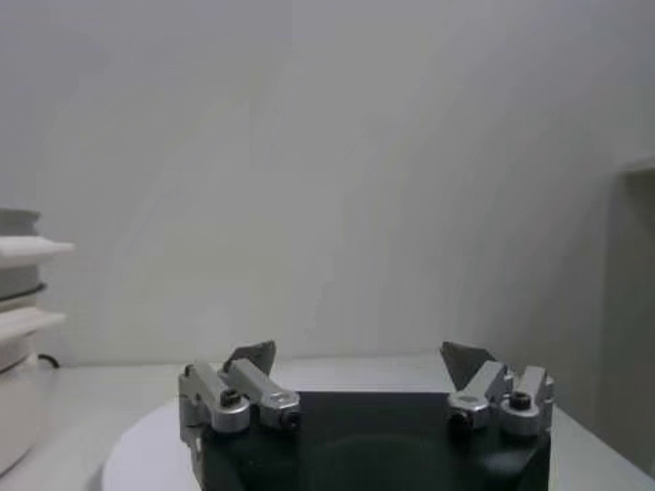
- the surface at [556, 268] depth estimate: 72.3 cm
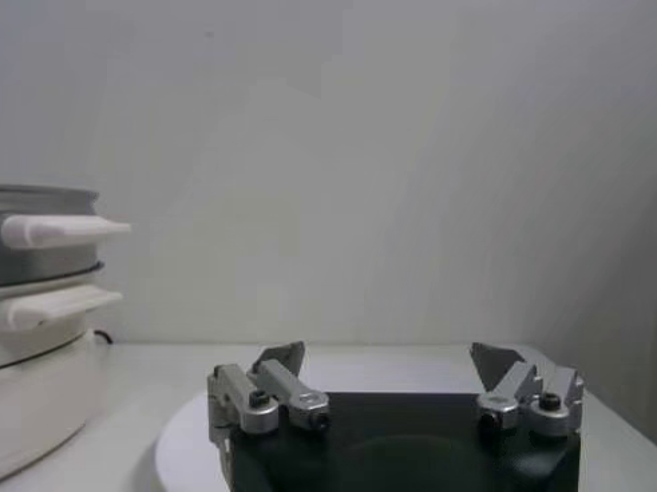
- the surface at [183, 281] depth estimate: 70.8 cm
